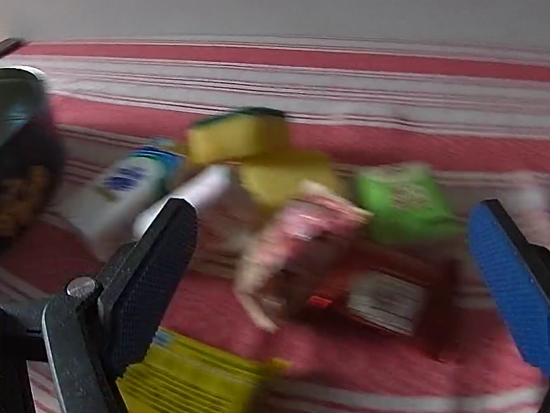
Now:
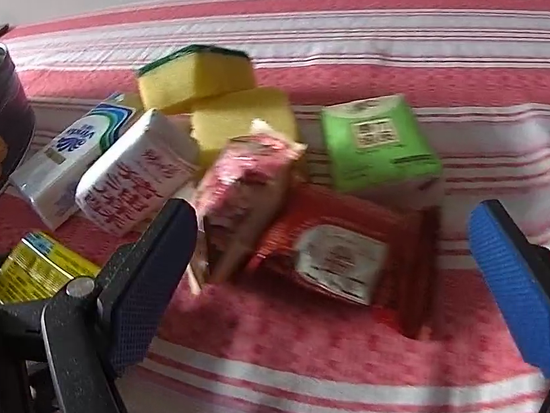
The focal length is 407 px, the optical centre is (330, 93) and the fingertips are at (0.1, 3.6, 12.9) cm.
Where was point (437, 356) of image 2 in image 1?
[455, 374]
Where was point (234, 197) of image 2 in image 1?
[309, 251]
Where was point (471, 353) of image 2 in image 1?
[483, 373]
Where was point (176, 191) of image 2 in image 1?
[236, 238]
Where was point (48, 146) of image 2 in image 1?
[95, 181]
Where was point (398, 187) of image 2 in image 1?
[426, 242]
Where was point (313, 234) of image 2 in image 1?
[363, 279]
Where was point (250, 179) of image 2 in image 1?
[324, 237]
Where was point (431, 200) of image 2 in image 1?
[450, 253]
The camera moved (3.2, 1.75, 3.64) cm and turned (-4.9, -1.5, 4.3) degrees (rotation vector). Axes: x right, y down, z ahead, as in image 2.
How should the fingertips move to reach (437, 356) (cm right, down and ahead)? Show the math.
Match in image 1: (455, 374)
Lens distortion: too large to triangulate
Depth by eye ≈ 11.9 cm
Right of the camera ≈ 3.8 cm
Down from the camera ≈ 9.4 cm
From the fingertips = (right, down, depth) − fingertips = (3.8, 9.4, 11.9) − (0.1, 3.6, 12.9) = (3.7, 5.8, -1.0) cm
Would closing now pinch that exact spot? no
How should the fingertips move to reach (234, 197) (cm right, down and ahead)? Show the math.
Match in image 1: (309, 251)
Lens distortion: small
Without the rotation = (309, 251) rotated by (4.9, 1.5, -4.3) degrees = (330, 213)
Parallax in x = 330 − 234 = 96 px
Pixels from centre = 330 − 330 = 0 px
Depth = (focal length × move right − pixels from centre × move ahead) ÷ parallax = (407 × 3.2 − 0 × 3.64) ÷ 96 = (1302.4 − 0) ÷ 96 = 1302.4 ÷ 96 = 13.6 cm
Right of the camera ≈ -3.4 cm
Down from the camera ≈ 3.6 cm
From the fingertips = (right, down, depth) − fingertips = (-3.4, 3.6, 13.6) − (0.1, 3.6, 12.9) = (-3.5, 0.0, 0.7) cm
Would closing now pinch that exact spot? maybe
